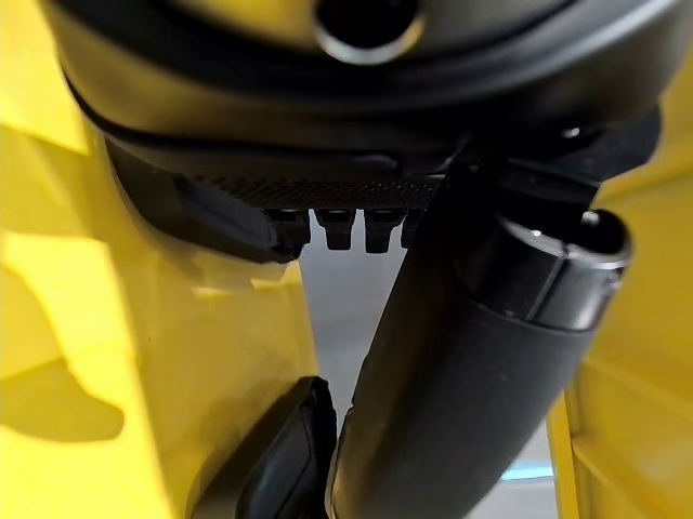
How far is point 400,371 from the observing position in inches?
2.81

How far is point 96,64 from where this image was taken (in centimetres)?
4.4

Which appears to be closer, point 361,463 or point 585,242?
point 585,242

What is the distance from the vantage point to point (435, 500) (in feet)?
0.25

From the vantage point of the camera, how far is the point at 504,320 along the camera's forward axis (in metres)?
0.06

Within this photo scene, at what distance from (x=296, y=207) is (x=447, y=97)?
0.05 metres

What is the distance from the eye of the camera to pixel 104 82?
4.7 cm

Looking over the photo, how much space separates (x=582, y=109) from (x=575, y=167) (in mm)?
10

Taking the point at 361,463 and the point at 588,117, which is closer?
the point at 588,117

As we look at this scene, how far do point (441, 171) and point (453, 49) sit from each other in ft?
0.07

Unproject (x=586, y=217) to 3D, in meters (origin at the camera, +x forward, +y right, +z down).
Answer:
(0.060, 0.041, -0.010)

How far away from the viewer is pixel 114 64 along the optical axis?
1.73 inches

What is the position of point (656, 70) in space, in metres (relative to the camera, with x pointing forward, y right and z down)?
(0.046, 0.041, -0.029)

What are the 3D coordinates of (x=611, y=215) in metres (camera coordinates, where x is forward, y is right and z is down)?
(0.062, 0.047, -0.011)

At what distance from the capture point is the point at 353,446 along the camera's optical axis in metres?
0.08

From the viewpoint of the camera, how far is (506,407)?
0.213 feet

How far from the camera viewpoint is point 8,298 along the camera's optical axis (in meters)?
0.12

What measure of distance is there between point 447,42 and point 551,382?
6.0cm

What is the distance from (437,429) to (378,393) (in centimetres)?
1.5

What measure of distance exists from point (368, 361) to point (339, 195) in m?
0.04

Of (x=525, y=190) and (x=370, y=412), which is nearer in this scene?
(x=525, y=190)
